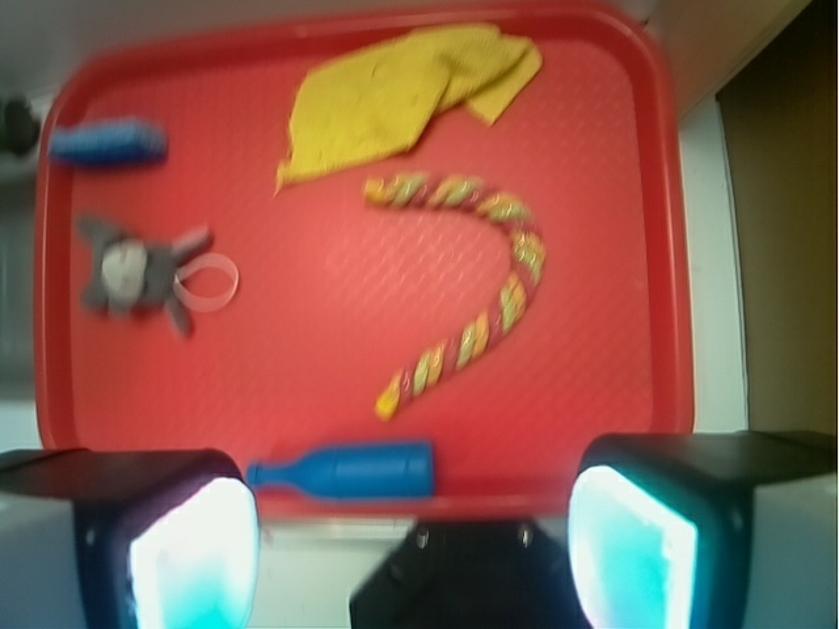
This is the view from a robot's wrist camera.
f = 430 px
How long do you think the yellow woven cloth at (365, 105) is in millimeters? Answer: Best guess, 161 mm.
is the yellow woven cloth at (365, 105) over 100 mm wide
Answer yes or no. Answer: no
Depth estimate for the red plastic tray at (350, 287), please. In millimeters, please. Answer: Close to 267 mm.
